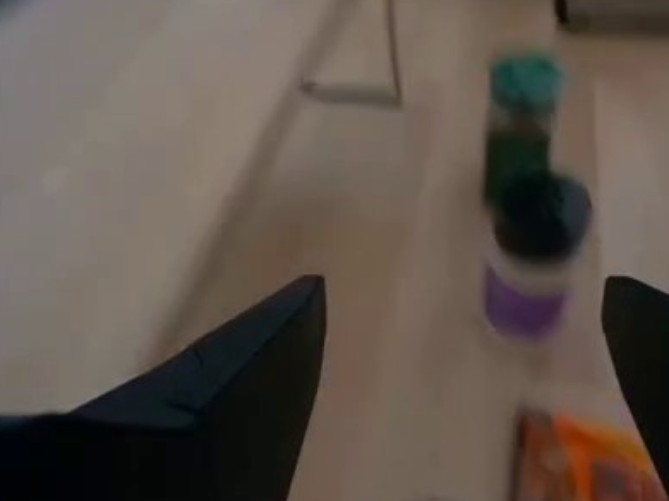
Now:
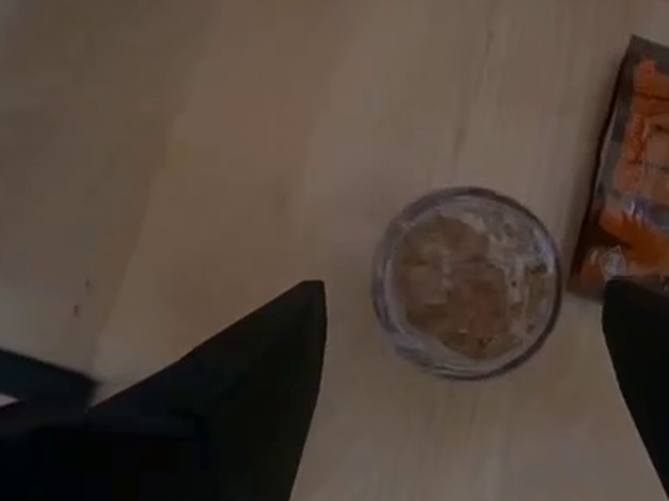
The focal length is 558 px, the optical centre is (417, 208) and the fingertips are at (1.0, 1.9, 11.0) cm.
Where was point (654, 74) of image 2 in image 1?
[535, 429]
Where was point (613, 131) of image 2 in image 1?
[518, 466]
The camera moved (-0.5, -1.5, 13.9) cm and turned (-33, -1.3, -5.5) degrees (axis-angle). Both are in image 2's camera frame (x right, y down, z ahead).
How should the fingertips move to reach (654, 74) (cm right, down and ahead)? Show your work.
Match in image 1: (535, 429)
Lens distortion: small
Without the rotation = (535, 429) rotated by (33, 1.3, 5.5) degrees = (536, 107)
Disparity in x = 536 - 654 = -118 px
Pixels from centre = 536 - 417 = 119 px
Depth = (focal length * move right - pixels from centre * move ahead) / disparity = (558 * (-0.5) - 119 * 13.9) / (-118) = (-279 - 1654.1) / (-118) = -1933.1 / (-118) = 16.4 cm
Right of the camera = (x - centre x) * depth / focal length = (654 - 417) * 16.4 / 558 = 7.0 cm
Down from the camera = (y - centre y) * depth / focal length = (74 - 208) * 16.4 / 558 = -3.9 cm
From the fingertips = (right, down, depth) - fingertips = (7.0, -3.9, 16.4) - (1.0, 1.9, 11.0) = (6.0, -5.8, 5.4) cm
If I closed now, would that point be between the fingertips? no
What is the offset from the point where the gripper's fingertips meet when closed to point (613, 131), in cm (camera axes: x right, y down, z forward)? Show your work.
Match in image 1: (518, 466)
Lens distortion: small
Without the rotation = (518, 466) rotated by (33, 1.3, 5.5) degrees = (514, 137)
Disparity in x = 514 - 613 = -99 px
Pixels from centre = 514 - 417 = 97 px
Depth = (focal length * move right - pixels from centre * move ahead) / disparity = (558 * (-0.5) - 97 * 13.9) / (-99) = (-279 - 1348.3) / (-99) = -1627.3 / (-99) = 16.4 cm
Right of the camera = (x - centre x) * depth / focal length = (613 - 417) * 16.4 / 558 = 5.8 cm
Down from the camera = (y - centre y) * depth / focal length = (131 - 208) * 16.4 / 558 = -2.3 cm
From the fingertips = (right, down, depth) - fingertips = (5.8, -2.3, 16.4) - (1.0, 1.9, 11.0) = (4.8, -4.2, 5.4) cm
If I closed now, would that point be between the fingertips? no
